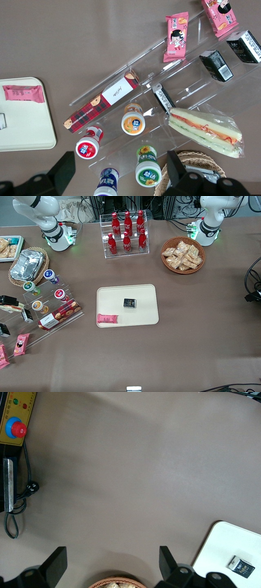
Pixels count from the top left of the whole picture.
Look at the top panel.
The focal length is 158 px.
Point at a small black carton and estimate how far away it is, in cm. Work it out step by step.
Location: (163, 96)
Opposite edges: (155, 85), (169, 108)
Apparent size = sqrt((169 - 155)^2 + (108 - 85)^2) = 27 px
True size ≈ 6.5 cm
Depth = focal length * true size / apparent size = 158 * 6.5 / 27 = 38.0 cm
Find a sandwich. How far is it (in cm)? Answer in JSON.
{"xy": [204, 131], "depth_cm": 31.2}
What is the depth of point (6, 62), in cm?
50.7
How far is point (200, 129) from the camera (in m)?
0.318
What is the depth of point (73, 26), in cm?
47.0
